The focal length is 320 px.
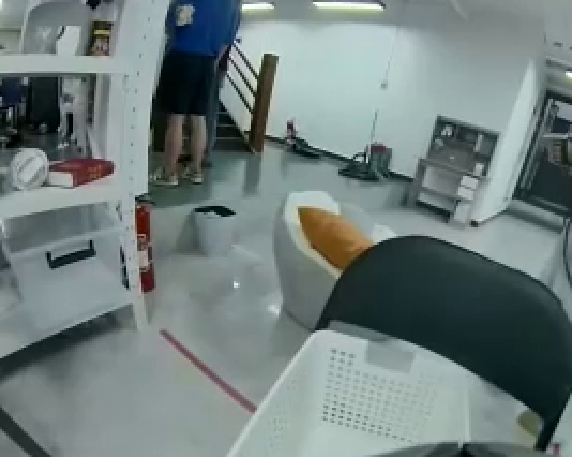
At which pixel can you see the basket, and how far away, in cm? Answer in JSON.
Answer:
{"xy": [330, 410], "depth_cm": 54.2}

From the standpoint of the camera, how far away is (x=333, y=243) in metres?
1.336

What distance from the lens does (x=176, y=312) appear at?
63.51 inches

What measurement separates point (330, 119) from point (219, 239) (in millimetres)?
3563

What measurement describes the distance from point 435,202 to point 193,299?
3310mm

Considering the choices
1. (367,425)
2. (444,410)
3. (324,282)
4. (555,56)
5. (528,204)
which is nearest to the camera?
(444,410)

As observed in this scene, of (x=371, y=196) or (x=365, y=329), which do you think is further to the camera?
(x=371, y=196)

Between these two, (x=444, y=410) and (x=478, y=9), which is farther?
(x=478, y=9)

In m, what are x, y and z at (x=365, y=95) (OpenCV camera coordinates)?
(1.009, -1.954, 4.654)

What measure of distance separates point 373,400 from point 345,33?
540.5 centimetres

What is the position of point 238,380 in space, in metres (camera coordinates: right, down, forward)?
(-0.207, 0.546, 1.215)

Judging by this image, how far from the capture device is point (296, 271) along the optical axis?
1.418m

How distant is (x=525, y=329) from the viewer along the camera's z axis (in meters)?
0.367

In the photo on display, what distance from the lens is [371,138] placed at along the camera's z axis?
4659mm

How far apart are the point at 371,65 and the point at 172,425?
483.7cm

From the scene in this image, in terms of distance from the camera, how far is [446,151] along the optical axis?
3810 mm

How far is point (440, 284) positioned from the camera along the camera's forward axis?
471mm

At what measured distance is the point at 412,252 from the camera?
1.676ft
